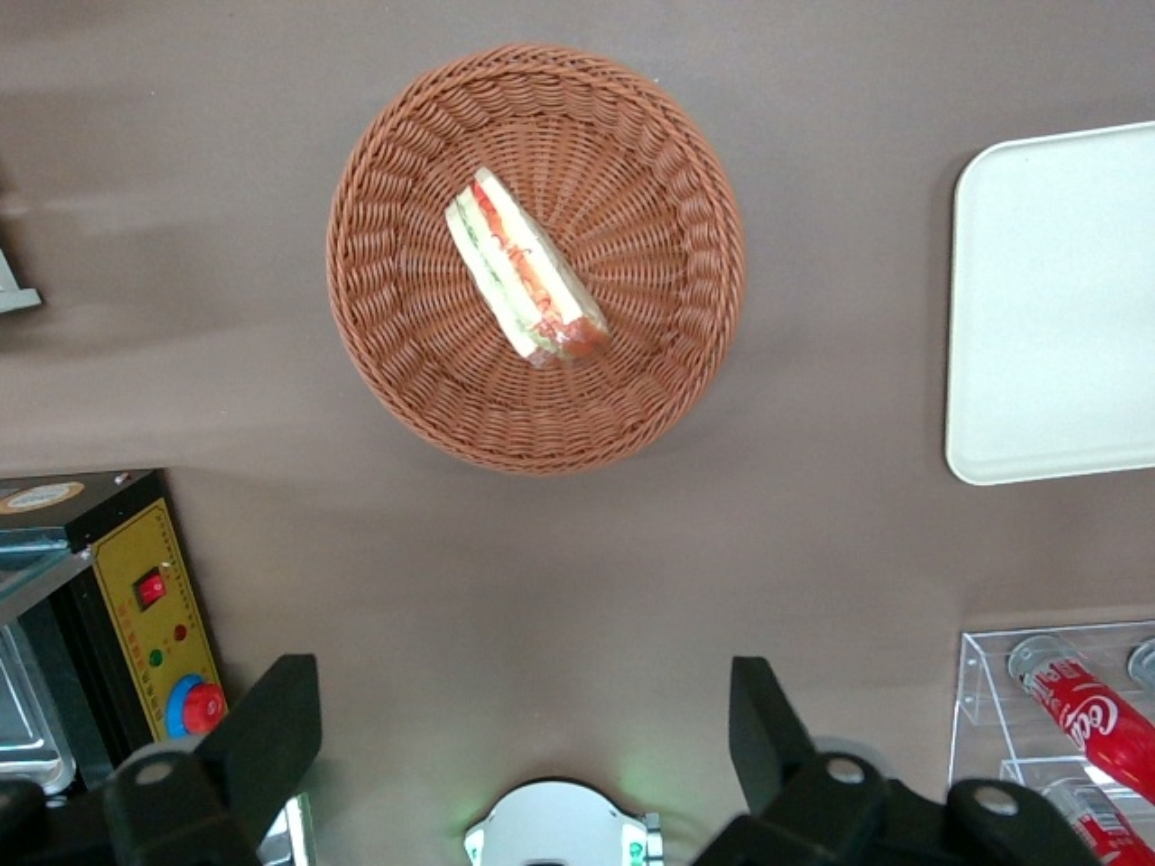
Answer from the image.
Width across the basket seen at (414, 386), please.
29 centimeters or so.
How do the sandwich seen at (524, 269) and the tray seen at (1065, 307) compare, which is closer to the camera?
The sandwich is closest.
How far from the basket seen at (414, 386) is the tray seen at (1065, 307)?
roughly 51 centimeters
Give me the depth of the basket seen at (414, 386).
Close to 54 centimeters.
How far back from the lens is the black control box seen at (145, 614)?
Maybe 57 centimeters.
